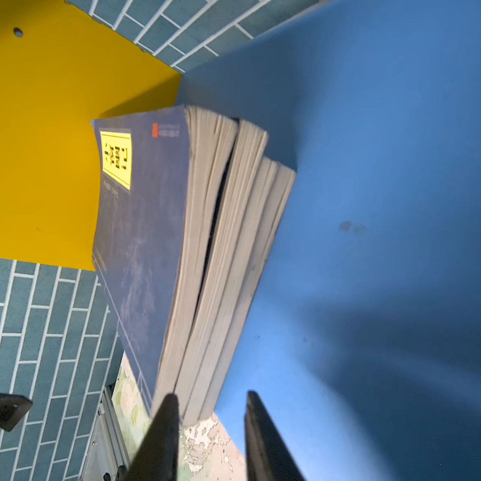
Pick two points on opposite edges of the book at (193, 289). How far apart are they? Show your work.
True size ≈ 13.6 cm
Endpoints: (193, 106), (194, 422)
Size in the image = sqrt((194 - 193)^2 + (422 - 106)^2) = 316 px
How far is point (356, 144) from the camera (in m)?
0.106
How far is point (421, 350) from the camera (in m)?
0.080
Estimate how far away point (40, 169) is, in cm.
23.0
